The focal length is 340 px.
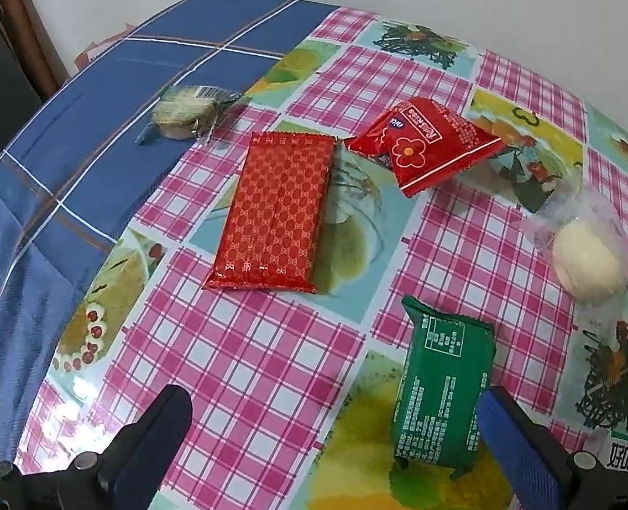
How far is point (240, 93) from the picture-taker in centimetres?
26.0

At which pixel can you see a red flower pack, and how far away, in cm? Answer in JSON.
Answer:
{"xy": [422, 143], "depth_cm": 17.1}

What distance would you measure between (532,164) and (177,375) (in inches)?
11.12

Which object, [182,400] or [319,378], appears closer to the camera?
[182,400]

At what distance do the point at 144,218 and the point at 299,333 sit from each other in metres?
0.131

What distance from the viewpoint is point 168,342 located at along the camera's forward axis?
0.170 m

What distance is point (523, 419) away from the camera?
76 mm

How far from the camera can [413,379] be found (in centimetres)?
13.6

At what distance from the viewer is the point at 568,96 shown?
0.851ft

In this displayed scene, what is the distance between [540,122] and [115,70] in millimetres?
450

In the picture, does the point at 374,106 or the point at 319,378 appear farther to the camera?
the point at 374,106

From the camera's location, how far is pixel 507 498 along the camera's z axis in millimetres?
125

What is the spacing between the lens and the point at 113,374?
162mm

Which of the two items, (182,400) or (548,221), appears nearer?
(182,400)

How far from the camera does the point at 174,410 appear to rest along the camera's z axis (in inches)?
3.52

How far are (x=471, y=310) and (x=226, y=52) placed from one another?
0.325 m

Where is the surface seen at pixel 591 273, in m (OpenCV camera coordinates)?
(0.159, 0.006, 0.147)

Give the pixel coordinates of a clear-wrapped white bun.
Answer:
(588,253)

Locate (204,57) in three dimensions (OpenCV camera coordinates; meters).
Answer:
(-0.115, -0.207, 0.297)

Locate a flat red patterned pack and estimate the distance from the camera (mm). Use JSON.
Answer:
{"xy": [275, 212], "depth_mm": 191}
